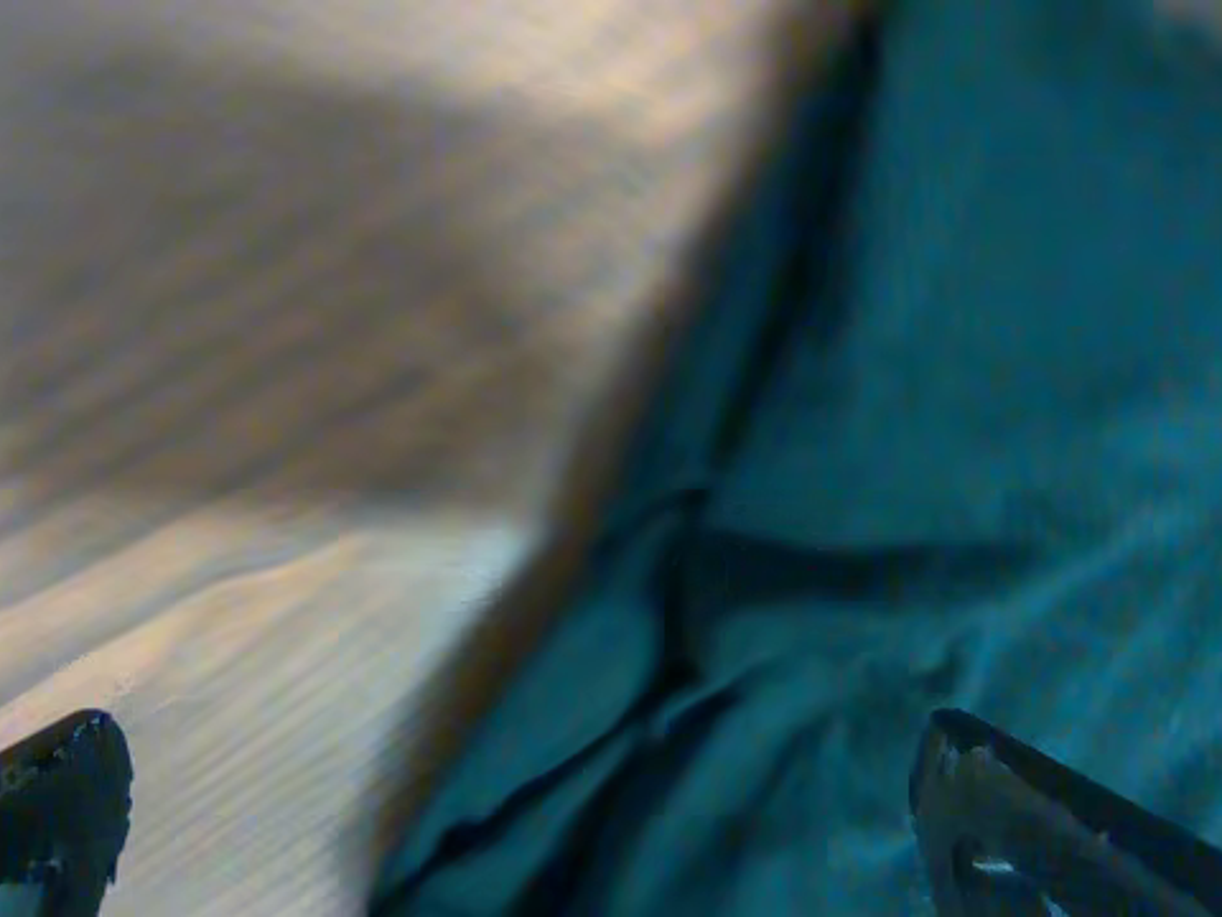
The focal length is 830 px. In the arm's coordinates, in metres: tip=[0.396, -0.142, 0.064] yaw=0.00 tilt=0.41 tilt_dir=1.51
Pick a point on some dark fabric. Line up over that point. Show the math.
Dark fabric: at (963, 508)
Spot straight below the gripper: (493, 610)
Error right in the image ≈ 0.096 m
Error up in the image ≈ 0.022 m
Image right, in the arm's axes = (cos(yaw), sin(yaw)) = (cos(0.00), sin(0.00)) = (1.000, 0.000)
Image up, in the arm's axes = (-sin(yaw), cos(yaw)) = (0.000, 1.000)
Move = error right * image right + error up * image up = 0.096 * (1.000, 0.000) + 0.022 * (0.000, 1.000) = (0.096, 0.022) m
Target = tip + move = (0.396, -0.142) + (0.096, 0.022) = (0.492, -0.120) m
Distance to move = sqrt(0.096^2 + 0.022^2) = 0.098 m
Already lined up (within 0.02 m)? 0.098 >= 0.02, so no
